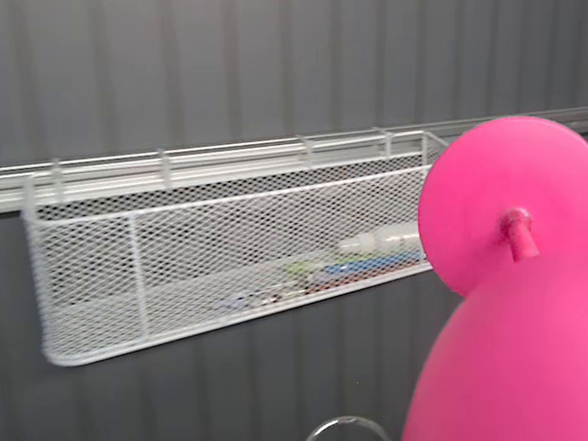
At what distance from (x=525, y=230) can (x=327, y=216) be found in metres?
0.351

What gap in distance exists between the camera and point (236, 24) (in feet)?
1.758

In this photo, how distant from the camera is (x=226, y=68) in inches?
21.50

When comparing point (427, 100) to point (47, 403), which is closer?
point (47, 403)

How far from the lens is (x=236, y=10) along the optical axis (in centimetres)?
53.2

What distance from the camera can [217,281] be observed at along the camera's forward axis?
467 millimetres

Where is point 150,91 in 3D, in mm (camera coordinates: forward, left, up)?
(528, 127, 113)

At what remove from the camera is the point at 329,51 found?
1.895ft

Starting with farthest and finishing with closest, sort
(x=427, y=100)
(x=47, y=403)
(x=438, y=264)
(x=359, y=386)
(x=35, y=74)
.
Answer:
(x=359, y=386), (x=427, y=100), (x=47, y=403), (x=35, y=74), (x=438, y=264)

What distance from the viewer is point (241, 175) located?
559 millimetres

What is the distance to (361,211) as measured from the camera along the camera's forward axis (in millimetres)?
529

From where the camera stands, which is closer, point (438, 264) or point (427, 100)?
point (438, 264)

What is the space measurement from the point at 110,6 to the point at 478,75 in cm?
42.6

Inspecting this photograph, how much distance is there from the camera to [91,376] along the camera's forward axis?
59.3 centimetres

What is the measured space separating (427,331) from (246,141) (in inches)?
14.63

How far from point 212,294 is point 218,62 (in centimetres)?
21.3

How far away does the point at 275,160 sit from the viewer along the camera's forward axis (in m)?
0.575

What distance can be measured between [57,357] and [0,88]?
0.689ft

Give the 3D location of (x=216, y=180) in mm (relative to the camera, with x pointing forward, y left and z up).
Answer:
(549, 70, 38)

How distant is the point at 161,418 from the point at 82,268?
26.3cm

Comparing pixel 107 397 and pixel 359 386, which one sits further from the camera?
pixel 359 386

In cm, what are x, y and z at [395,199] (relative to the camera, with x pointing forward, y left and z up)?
(54.1, -10.5, 2.1)

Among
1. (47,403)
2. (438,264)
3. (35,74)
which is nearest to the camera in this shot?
(438,264)
